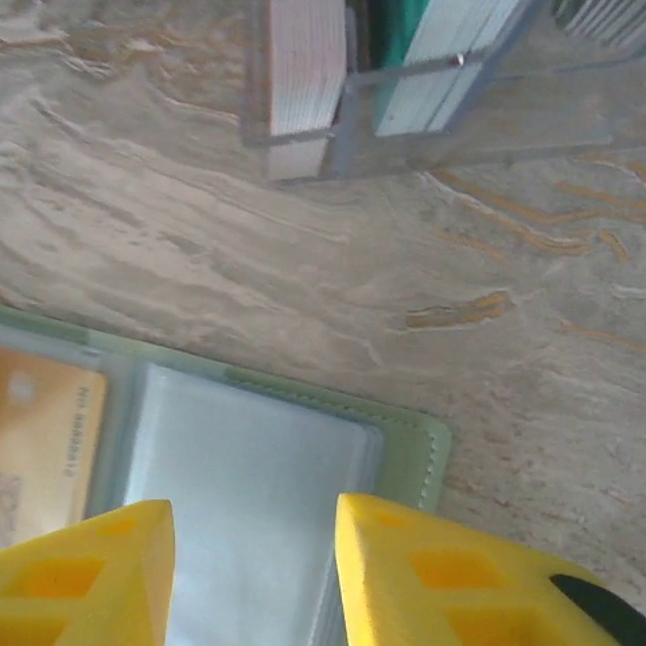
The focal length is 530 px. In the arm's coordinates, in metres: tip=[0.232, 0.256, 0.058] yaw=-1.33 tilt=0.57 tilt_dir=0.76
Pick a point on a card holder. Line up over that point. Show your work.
Card holder: at (408, 444)
Where the gripper would land: (304, 470)
Error right in the picture ≈ 0.025 m
Error up in the picture ≈ 0.007 m
Picture right, in the arm's axes = (cos(yaw), sin(yaw)) = (cos(-1.33), sin(-1.33)) = (0.238, -0.971)
Picture up, in the arm's axes = (-sin(yaw), cos(yaw)) = (0.971, 0.238)
Move = error right × picture right + error up × picture up = 0.025 × (0.238, -0.971) + 0.007 × (0.971, 0.238) = (0.013, -0.023) m
New position = tip + move = (0.232, 0.256) + (0.013, -0.023) = (0.245, 0.233) m
Distance to move = √(0.013² + (-0.023)²) = 0.026 m
Lined up before the move (within 0.02 m)? 0.026 ≥ 0.02, so no
